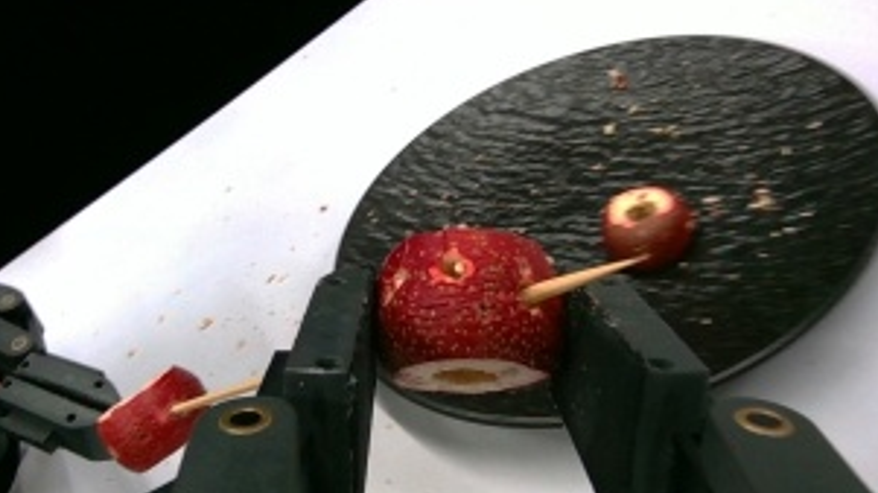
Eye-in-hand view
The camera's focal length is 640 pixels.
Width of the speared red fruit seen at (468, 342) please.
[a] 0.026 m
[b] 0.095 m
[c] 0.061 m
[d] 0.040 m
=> [a] 0.026 m
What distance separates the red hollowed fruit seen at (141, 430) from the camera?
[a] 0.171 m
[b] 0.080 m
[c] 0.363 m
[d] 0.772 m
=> [a] 0.171 m
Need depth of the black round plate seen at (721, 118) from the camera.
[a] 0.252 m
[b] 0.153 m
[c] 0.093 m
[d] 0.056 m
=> [a] 0.252 m
